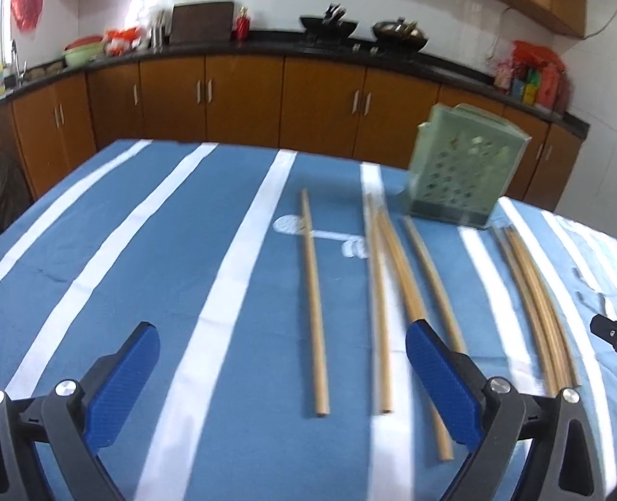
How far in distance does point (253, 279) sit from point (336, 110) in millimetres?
1305

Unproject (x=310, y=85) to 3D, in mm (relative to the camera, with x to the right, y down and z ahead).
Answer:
(24, -782, 1255)

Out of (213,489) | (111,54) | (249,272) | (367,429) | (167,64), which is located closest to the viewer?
(213,489)

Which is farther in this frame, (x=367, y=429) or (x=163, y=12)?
(x=163, y=12)

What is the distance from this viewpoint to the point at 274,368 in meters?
0.19

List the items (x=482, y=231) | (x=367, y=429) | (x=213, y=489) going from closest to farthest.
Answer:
1. (x=213, y=489)
2. (x=367, y=429)
3. (x=482, y=231)

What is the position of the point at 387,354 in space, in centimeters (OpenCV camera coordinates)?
(6.1, 7.8, 20.9)

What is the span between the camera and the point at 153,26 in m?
1.35

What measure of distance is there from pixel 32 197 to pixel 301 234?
150.1cm

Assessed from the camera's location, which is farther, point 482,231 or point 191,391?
point 482,231

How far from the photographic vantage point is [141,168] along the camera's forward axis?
1.260 ft

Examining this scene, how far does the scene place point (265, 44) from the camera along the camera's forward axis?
1.27 m

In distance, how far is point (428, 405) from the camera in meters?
0.18

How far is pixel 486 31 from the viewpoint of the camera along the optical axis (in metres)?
1.35

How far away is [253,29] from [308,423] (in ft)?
6.70

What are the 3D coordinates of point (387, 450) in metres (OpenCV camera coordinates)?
(0.053, 0.128, 0.154)

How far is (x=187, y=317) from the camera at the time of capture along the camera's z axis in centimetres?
21.3

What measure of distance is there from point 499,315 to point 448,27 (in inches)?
80.99

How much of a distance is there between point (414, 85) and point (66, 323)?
1.53m

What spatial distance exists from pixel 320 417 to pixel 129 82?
1731mm

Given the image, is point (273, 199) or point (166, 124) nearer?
point (273, 199)

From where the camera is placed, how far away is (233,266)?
0.26 m

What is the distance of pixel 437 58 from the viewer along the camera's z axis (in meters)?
1.55
